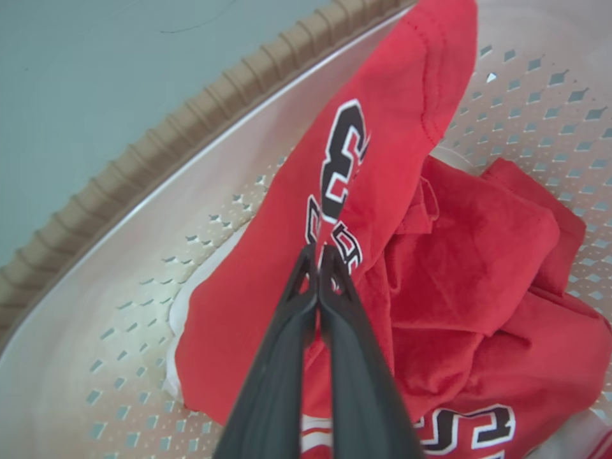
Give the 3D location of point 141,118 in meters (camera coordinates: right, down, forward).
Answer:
(-0.128, -0.087, 0.245)

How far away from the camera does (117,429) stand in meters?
0.128

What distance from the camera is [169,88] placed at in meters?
0.248

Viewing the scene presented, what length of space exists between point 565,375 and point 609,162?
112 mm

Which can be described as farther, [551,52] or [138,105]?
[138,105]

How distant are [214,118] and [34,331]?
0.080m

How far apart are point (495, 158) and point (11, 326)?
247mm

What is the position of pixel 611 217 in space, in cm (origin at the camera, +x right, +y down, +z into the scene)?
(17.4, -0.7, 16.2)

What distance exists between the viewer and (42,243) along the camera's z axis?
0.077 metres

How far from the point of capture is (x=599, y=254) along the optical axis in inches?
6.80

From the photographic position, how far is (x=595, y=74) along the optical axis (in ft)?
0.426

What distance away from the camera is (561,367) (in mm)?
133

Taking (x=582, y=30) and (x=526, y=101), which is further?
(x=526, y=101)

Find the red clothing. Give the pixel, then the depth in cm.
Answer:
(482, 254), 14.8 cm

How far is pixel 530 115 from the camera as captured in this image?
0.164 m

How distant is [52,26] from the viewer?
250 millimetres

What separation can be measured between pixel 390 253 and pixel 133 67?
0.247m

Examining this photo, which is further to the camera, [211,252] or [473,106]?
[473,106]
